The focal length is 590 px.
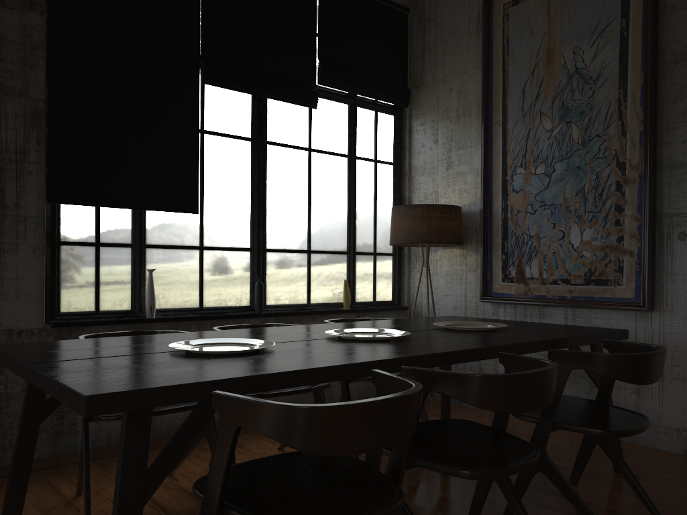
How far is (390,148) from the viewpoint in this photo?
677 centimetres

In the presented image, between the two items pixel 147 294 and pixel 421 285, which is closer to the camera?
pixel 147 294

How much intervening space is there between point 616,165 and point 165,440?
437 cm

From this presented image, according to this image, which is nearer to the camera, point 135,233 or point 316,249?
point 135,233

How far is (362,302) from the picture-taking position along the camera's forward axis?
21.4 feet

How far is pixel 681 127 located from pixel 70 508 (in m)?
5.04

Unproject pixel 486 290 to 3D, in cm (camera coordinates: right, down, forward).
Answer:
(145, 14, 601)

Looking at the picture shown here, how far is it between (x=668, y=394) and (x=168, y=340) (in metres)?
3.83

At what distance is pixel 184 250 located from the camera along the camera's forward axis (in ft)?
17.0

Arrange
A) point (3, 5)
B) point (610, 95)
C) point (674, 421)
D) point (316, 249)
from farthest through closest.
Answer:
point (316, 249) → point (610, 95) → point (674, 421) → point (3, 5)

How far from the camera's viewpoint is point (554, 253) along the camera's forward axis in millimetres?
5375

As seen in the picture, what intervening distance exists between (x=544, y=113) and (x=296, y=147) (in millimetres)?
2366

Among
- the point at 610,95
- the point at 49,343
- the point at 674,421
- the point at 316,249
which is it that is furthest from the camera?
the point at 316,249

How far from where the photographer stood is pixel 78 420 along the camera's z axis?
4543 mm

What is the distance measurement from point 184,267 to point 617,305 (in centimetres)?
365

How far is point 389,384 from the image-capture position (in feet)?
7.74

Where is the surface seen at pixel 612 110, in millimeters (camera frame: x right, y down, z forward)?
(2245, -1385, 4968)

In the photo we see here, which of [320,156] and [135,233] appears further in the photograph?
[320,156]

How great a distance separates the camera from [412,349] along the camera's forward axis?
3068 millimetres

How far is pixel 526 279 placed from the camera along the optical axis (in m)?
5.60

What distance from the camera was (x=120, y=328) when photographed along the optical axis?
4739mm

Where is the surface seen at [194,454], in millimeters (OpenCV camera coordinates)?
(-1128, 1349, 4514)

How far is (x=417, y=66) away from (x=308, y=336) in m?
4.32
